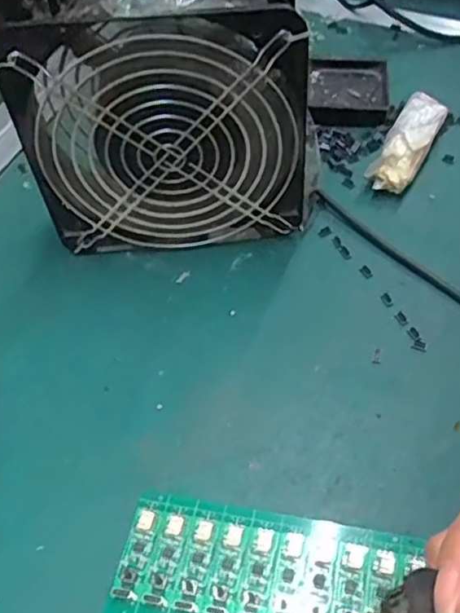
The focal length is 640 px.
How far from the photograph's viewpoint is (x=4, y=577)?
11.67 inches

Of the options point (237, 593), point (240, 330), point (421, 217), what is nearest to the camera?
point (237, 593)

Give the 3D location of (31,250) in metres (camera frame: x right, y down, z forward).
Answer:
(-0.125, -0.035, 0.421)

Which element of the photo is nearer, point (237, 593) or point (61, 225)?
point (237, 593)

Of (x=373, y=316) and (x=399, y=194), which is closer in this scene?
(x=373, y=316)

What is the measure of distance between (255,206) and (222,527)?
0.184 meters

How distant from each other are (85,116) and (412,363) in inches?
8.51

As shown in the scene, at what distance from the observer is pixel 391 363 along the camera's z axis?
1.155 ft

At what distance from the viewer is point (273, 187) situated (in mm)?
375

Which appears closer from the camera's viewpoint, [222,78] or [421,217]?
[222,78]

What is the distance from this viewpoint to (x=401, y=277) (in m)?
0.387

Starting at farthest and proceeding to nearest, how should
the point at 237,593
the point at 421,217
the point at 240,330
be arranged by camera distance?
the point at 421,217 → the point at 240,330 → the point at 237,593

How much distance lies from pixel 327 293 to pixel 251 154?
0.309ft

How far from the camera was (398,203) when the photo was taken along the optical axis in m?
0.425

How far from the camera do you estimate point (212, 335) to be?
37.1cm

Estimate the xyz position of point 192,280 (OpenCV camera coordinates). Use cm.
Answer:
(-2.2, -1.5, 39.7)

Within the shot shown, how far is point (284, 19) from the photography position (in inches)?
11.90

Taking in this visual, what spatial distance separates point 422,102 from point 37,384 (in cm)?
32.1

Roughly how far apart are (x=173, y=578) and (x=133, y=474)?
0.181ft

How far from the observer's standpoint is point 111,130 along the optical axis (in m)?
0.340

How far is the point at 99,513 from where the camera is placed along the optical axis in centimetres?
31.1

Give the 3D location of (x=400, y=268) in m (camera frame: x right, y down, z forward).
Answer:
(0.105, -0.023, 0.391)

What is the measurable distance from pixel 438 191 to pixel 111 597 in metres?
0.320
